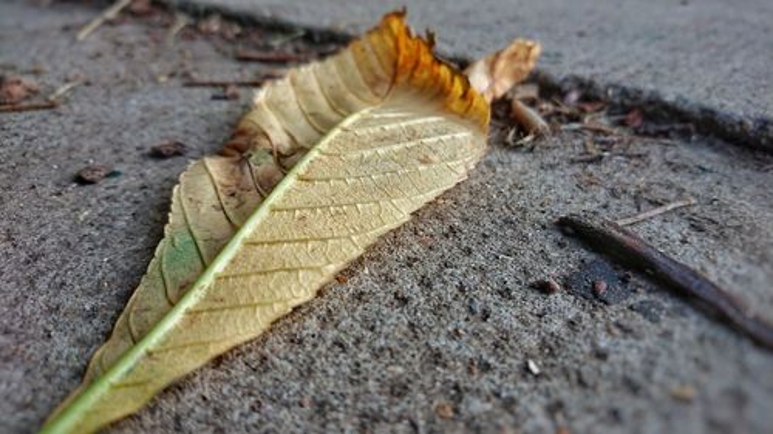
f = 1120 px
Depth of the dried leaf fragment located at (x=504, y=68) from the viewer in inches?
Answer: About 13.1 inches from the camera.
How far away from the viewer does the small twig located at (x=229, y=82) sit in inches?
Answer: Around 14.4 inches.
